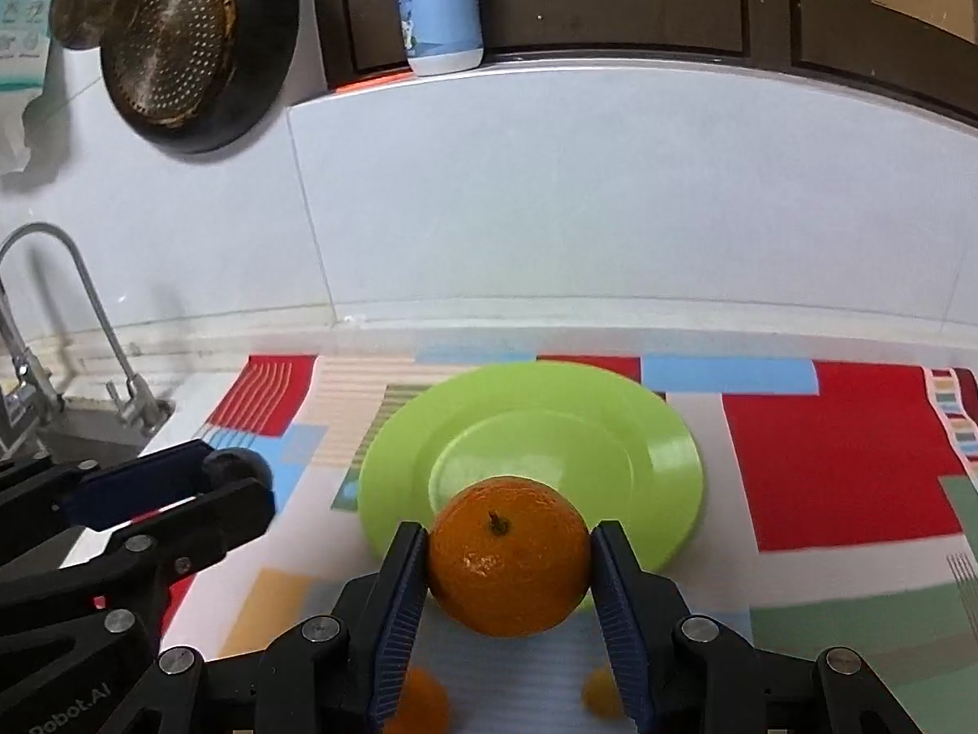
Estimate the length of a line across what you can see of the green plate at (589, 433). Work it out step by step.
True span ≈ 22.4 cm
Edges: (366, 453), (702, 471)
Apparent span = √((702 - 366)² + (471 - 453)²) = 336 px
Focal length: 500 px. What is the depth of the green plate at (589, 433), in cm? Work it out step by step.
Distance from the camera = focal length × true span / apparent span = 500 × 22.4 / 336 = 33.3 cm
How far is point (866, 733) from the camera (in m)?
0.048
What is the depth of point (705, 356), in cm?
39.5
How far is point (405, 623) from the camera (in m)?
0.088
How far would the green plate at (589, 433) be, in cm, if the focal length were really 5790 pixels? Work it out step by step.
Distance from the camera = focal length × true span / apparent span = 5790 × 22.4 / 336 = 386.0 cm
